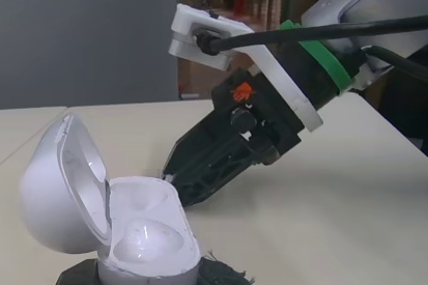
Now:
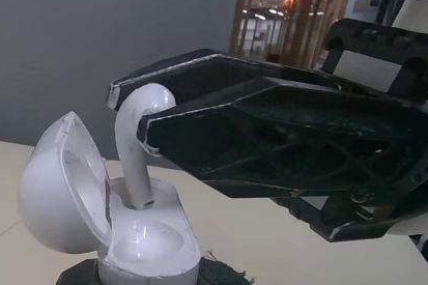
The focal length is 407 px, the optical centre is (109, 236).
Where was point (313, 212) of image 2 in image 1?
moved
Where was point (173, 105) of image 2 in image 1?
moved
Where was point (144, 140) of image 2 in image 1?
moved
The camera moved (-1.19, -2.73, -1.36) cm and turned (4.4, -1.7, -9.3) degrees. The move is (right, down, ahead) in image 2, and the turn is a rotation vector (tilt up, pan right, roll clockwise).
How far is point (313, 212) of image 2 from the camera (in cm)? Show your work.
Match in image 1: it moved, so can't triangulate
Depth ~ 12.4 cm
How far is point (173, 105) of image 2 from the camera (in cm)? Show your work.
Match in image 1: it moved, so can't triangulate
Depth ~ 8.3 cm
